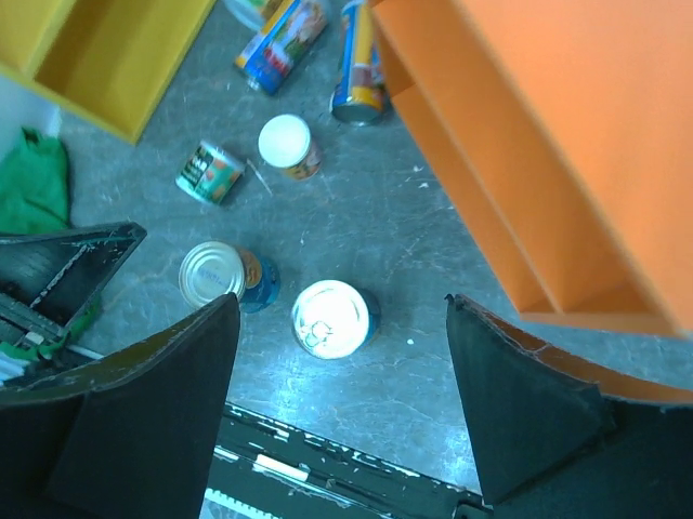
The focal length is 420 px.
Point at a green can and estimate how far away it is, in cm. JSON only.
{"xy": [210, 172], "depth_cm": 55.2}
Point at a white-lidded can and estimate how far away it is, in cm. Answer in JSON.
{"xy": [287, 146], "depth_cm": 52.1}
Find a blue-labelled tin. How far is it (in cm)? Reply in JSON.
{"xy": [267, 58], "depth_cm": 55.6}
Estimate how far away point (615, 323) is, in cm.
25.8
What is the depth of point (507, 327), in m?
0.114
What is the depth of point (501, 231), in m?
0.516
